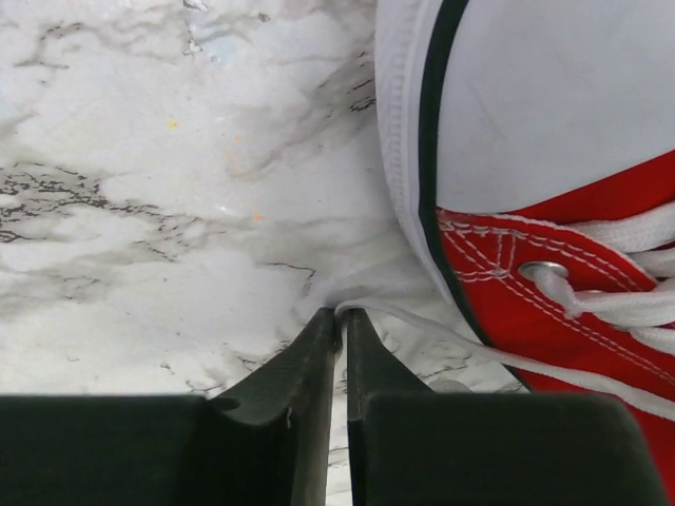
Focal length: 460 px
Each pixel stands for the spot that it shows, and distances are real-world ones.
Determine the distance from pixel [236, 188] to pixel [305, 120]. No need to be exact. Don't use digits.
Twenty-seven millimetres.
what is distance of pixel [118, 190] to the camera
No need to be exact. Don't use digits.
One hundred twenty-six millimetres.
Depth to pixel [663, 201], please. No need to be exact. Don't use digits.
Eighty millimetres.
